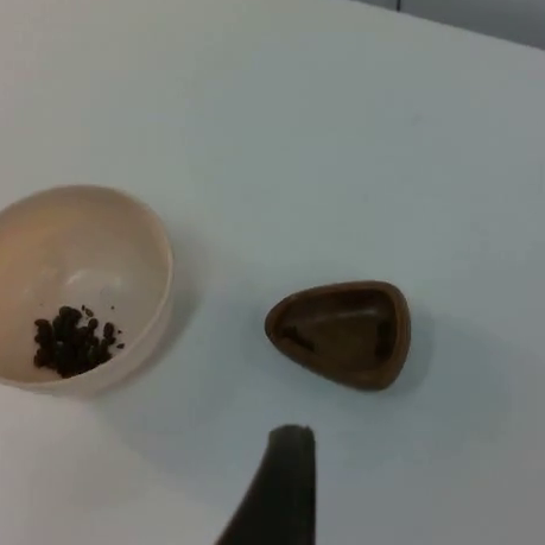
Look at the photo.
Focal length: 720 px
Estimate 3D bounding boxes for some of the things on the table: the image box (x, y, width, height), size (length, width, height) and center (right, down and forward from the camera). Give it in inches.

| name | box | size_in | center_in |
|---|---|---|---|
| brown wooden bowl | [265, 281, 146, 110] | [3.6, 2.8, 1.1] | [1.8, 1.5, 18.9] |

